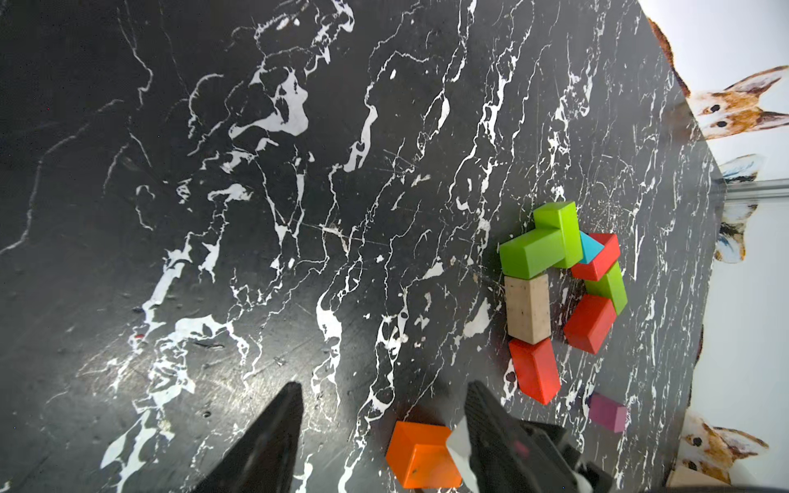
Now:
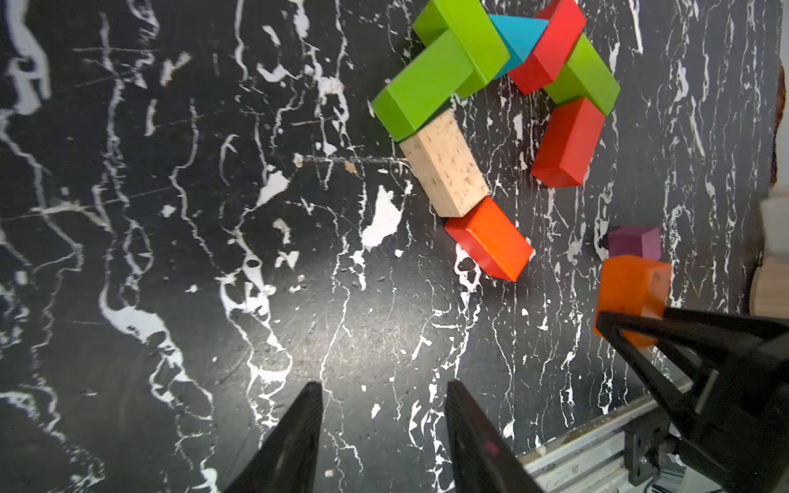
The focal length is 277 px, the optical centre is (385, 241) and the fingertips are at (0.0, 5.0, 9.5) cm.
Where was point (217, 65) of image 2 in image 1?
[439, 188]
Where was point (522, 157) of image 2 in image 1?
[561, 316]
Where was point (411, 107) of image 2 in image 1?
[531, 264]
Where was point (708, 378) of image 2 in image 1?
out of view
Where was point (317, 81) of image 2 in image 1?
[480, 219]
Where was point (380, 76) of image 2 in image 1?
[508, 231]
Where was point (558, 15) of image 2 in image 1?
[609, 244]
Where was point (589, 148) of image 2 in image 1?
[605, 333]
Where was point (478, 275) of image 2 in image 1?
[515, 388]
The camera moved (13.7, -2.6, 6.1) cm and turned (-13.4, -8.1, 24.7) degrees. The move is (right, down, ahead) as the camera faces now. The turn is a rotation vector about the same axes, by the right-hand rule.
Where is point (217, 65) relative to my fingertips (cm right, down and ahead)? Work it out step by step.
Match in image 1: (439, 188)
Lens distortion: small
Without the rotation = (439, 188) rotated by (13.4, 8.1, -24.7) degrees = (441, 86)
Parallax in x = 441 - 217 = 224 px
Pixels from centre = 441 - 385 = 56 px
Depth = (focal length * move right - pixels from centre * move ahead) / parallax = (277 * 13.7 - 56 * 6.1) / 224 = (3794.9 - 341.6) / 224 = 3453.3 / 224 = 15.4 cm
Right of the camera ~ -9.4 cm
Down from the camera ~ -9.2 cm
From the fingertips = (right, down, depth) - fingertips = (-9.4, -9.2, 15.4) - (0.0, 5.0, 9.5) = (-9.4, -14.2, 5.9) cm
Between the fingers? no
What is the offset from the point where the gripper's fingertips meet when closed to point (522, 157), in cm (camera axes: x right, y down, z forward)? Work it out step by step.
Match in image 1: (561, 316)
Lens distortion: small
Without the rotation = (561, 316) rotated by (13.4, 8.1, -24.7) degrees = (623, 159)
Parallax in x = 623 - 522 = 101 px
Pixels from centre = 623 - 385 = 238 px
Depth = (focal length * move right - pixels from centre * move ahead) / parallax = (277 * 13.7 - 238 * 6.1) / 101 = (3794.9 - 1451.8) / 101 = 2343.1 / 101 = 23.2 cm
Right of the camera ~ 11.5 cm
Down from the camera ~ -6.7 cm
From the fingertips = (right, down, depth) - fingertips = (11.5, -6.7, 23.2) - (0.0, 5.0, 9.5) = (11.5, -11.7, 13.7) cm
Between the fingers? no
